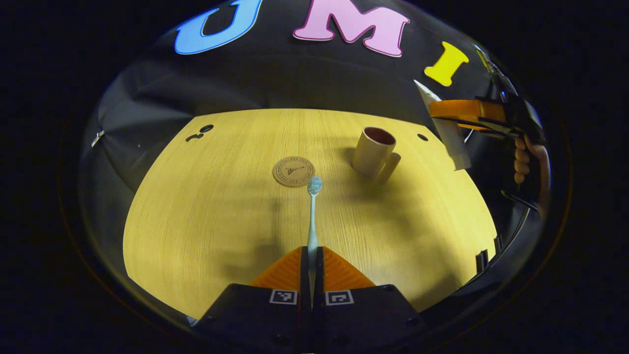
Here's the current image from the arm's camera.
Depth comparison between the light blue toothbrush and the beige cup: which is farther?

The beige cup.

Pick the nearer of the round cork coaster and the wooden desktop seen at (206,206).

The wooden desktop.

How much jaw opening does the round cork coaster require? (in cm)

Approximately 8.9 centimetres.

